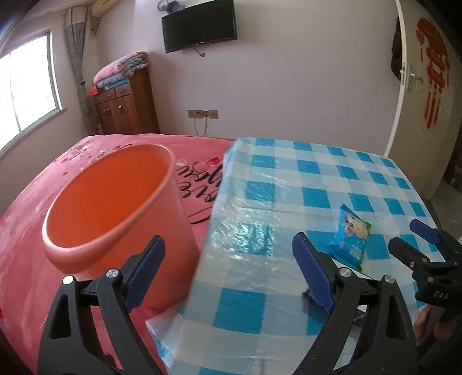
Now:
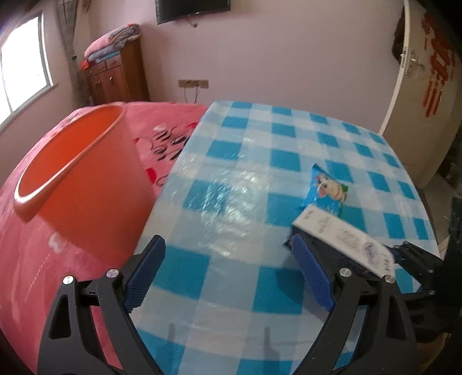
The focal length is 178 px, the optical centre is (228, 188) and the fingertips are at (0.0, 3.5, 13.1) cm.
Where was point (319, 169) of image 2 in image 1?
[346, 209]
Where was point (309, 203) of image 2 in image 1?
[339, 241]
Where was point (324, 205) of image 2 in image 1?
[351, 243]
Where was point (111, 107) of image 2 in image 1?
[148, 146]
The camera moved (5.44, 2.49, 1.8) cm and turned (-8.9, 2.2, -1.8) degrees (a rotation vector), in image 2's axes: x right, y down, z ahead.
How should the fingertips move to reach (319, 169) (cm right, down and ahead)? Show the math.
In image 1: (346, 209)
Lens distortion: too large to triangulate
Depth ≈ 25.8 cm
Right of the camera ≈ 14.6 cm
Down from the camera ≈ -3.1 cm
Offset = (right, down, depth) − fingertips = (14.6, -3.1, 25.8) − (0.0, 3.5, 13.1) = (14.6, -6.6, 12.7) cm
Between the fingers? no
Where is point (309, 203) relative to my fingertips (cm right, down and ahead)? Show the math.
In image 1: (339, 241)
Lens distortion: too large to triangulate
Depth ≈ 21.3 cm
Right of the camera ≈ 10.6 cm
Down from the camera ≈ 1.9 cm
Offset = (right, down, depth) − fingertips = (10.6, 1.9, 21.3) − (0.0, 3.5, 13.1) = (10.6, -1.6, 8.2) cm
Between the fingers? no
